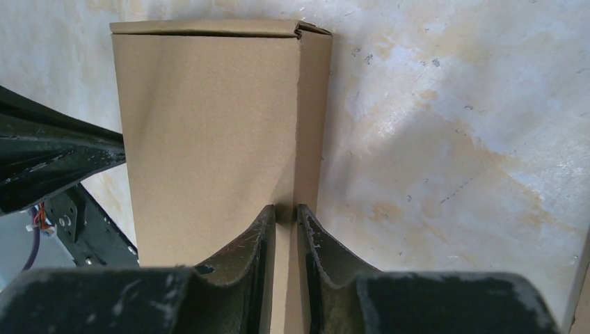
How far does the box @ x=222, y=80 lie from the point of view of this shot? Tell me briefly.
The range from the camera to the box @ x=222, y=80 is 14.3 cm.
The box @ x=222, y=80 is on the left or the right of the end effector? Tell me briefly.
The side of the gripper that the box @ x=222, y=80 is on is the left.
